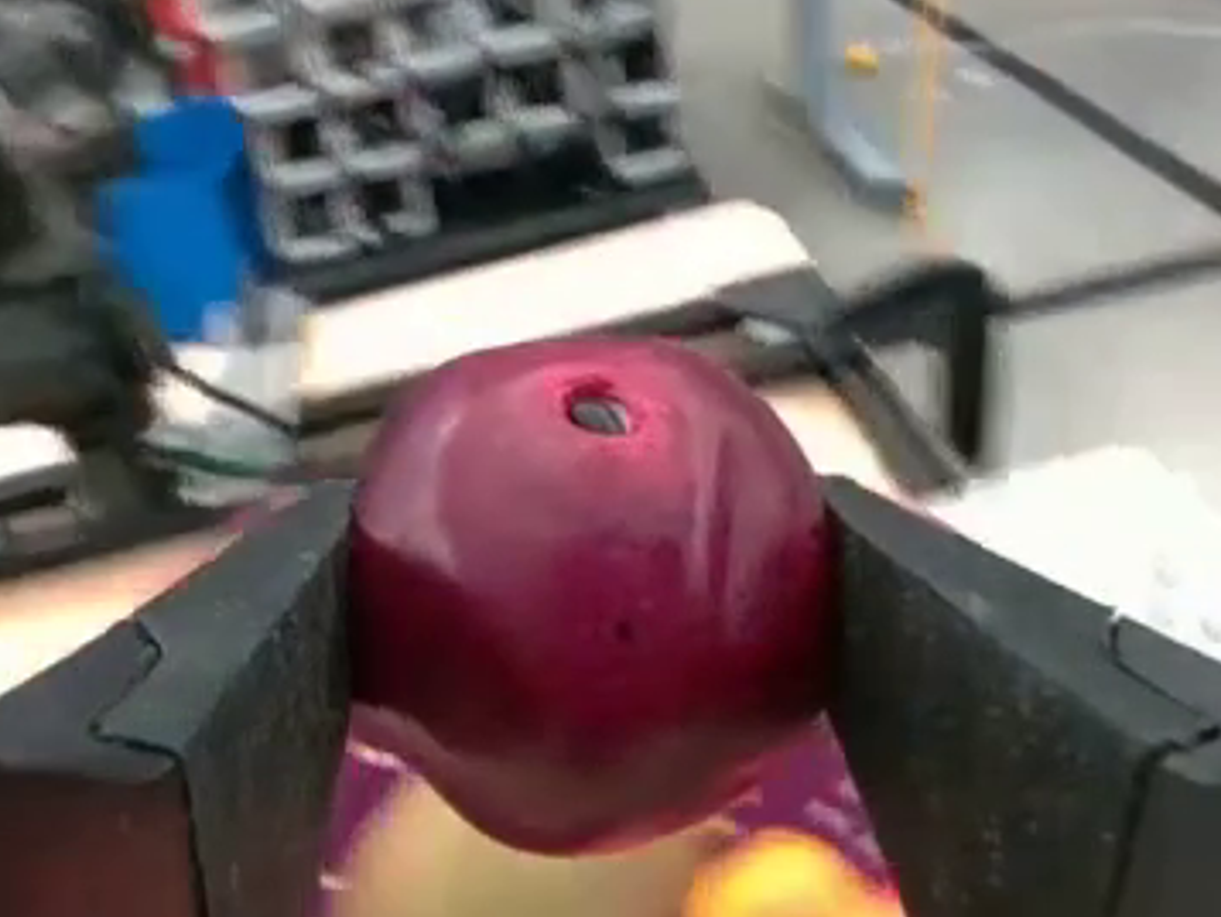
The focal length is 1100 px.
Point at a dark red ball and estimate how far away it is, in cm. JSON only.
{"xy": [593, 538], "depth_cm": 9.1}
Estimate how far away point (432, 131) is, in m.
2.242
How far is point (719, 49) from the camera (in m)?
3.119
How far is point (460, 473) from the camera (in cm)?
9.6
